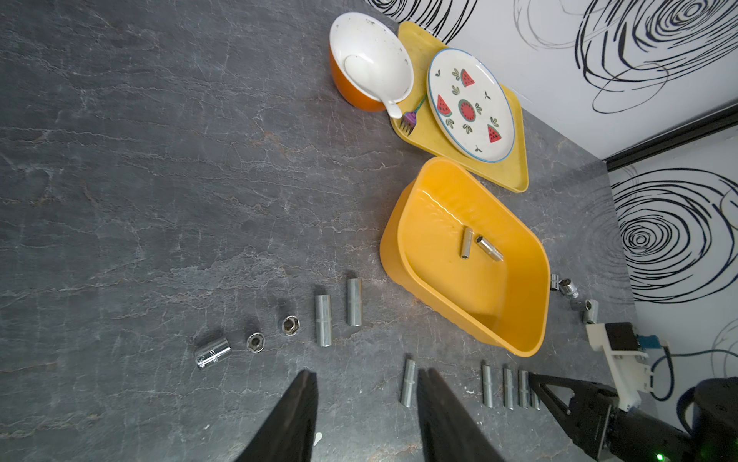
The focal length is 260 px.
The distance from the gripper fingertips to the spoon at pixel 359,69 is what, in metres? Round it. Close to 0.37 m.
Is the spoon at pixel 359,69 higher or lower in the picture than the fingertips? In the picture, the spoon at pixel 359,69 appears higher than the fingertips.
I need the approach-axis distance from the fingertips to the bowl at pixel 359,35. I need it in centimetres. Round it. Approximately 35 cm.
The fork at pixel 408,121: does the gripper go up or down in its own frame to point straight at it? Move up.
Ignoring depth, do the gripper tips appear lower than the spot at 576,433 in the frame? No.
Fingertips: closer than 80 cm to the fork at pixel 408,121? Yes
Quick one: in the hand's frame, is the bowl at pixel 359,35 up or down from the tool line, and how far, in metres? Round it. You'd move 0.15 m up.
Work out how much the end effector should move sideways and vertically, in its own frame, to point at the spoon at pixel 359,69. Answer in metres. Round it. You'd move 0.01 m left and 0.12 m up.
